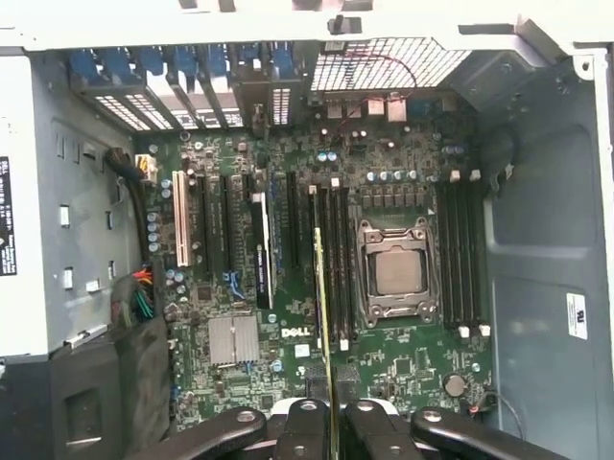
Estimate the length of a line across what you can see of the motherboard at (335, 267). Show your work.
True size ~ 30.9 cm
Edge pixels: (158, 284), (483, 254)
Size in pixels = sqrt((483 - 158)**2 + (284 - 254)**2) = 326 px
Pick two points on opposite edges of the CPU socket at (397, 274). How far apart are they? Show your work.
True size ~ 8.3 cm
Edge pixels: (394, 229), (400, 316)
Size in pixels = sqrt((400 - 394)**2 + (316 - 229)**2) = 87 px
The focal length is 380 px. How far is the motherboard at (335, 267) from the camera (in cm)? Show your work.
Depth = focal length * true size / size in pixels = 380 * 30.9 / 326 = 36.0 cm
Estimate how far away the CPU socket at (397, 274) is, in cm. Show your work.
Depth = focal length * true size / size in pixels = 380 * 8.3 / 87 = 36.3 cm
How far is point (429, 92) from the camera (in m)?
0.341
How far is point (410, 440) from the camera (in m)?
0.089
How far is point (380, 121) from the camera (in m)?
0.353
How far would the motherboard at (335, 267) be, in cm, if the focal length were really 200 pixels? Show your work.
Depth = focal length * true size / size in pixels = 200 * 30.9 / 326 = 19.0 cm
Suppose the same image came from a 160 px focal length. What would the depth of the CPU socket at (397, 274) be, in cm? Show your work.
Depth = focal length * true size / size in pixels = 160 * 8.3 / 87 = 15.3 cm
